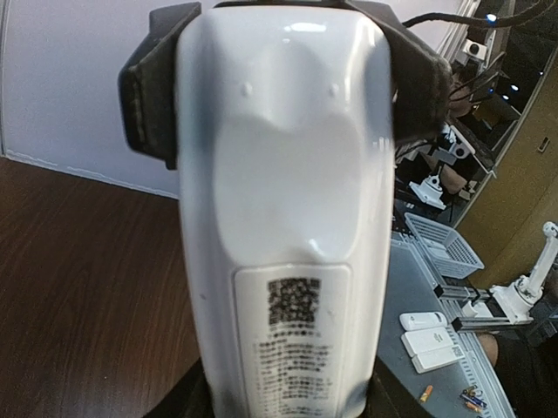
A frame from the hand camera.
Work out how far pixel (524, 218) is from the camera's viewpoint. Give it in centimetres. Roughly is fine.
around 177 cm
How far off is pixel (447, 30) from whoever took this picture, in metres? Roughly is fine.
around 0.52 m
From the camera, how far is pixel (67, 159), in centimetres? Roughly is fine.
around 61 cm
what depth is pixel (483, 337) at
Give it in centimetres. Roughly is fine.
around 62 cm
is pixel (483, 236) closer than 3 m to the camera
yes
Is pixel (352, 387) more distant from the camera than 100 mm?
no
